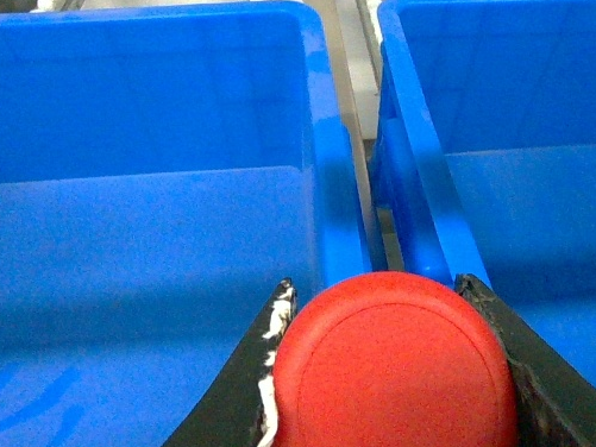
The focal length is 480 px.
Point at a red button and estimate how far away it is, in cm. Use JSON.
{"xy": [390, 375], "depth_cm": 6.6}
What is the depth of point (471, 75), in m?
0.38
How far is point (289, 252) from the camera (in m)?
0.38
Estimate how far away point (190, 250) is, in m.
0.39
